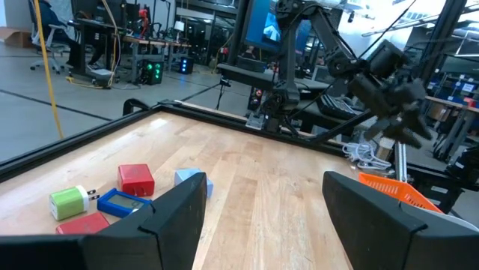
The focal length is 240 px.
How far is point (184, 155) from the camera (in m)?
0.530
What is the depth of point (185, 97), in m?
3.879
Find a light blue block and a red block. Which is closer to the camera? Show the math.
Light blue block: pixel (180, 173), depth ~ 40.8 cm
Red block: pixel (135, 178), depth ~ 36.6 cm
Depths: 36.6 < 40.8
Closer to the camera: red block
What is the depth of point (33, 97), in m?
2.894
